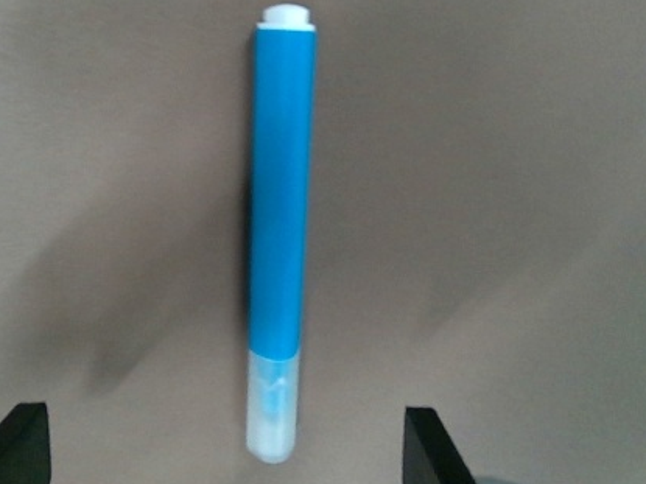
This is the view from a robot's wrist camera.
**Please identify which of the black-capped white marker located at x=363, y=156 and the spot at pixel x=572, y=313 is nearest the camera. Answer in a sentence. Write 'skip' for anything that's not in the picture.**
skip

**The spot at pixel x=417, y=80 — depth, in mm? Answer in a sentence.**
From where the picture was taken, the spot at pixel x=417, y=80 is about 176 mm away.

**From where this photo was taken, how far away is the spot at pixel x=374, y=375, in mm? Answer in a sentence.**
The photo places the spot at pixel x=374, y=375 at a depth of 203 mm.

